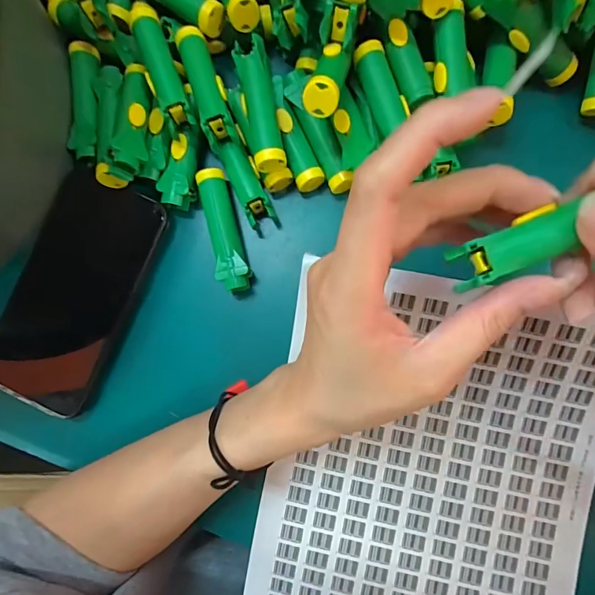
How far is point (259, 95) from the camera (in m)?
0.251
